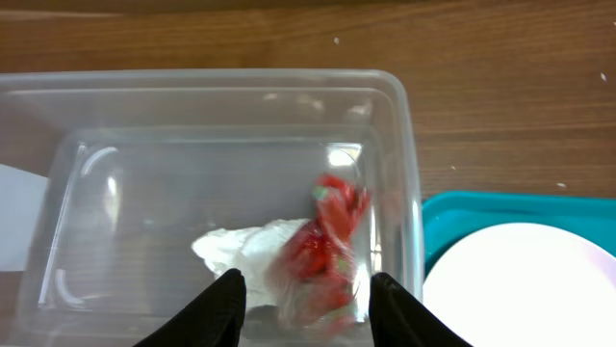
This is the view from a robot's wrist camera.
nearest pick (point [143, 44], point [94, 307]):
point [94, 307]
est. distance point [143, 44] to point [94, 307]:
28.0 centimetres
closest to lens, point [583, 290] or point [500, 19]:
point [583, 290]
closer to camera (point [333, 250] vs point [340, 57]):
point [333, 250]
true distance point [333, 250] to point [583, 290]:
20.5 centimetres
